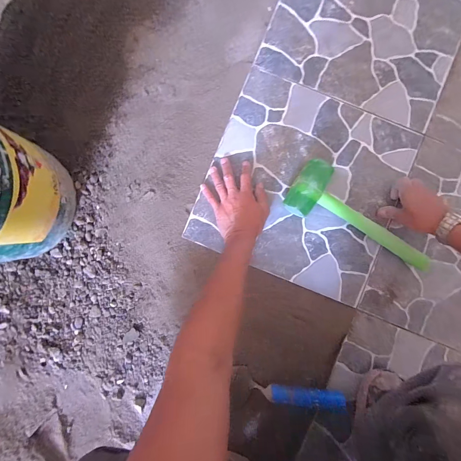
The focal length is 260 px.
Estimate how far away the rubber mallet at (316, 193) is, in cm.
52.5
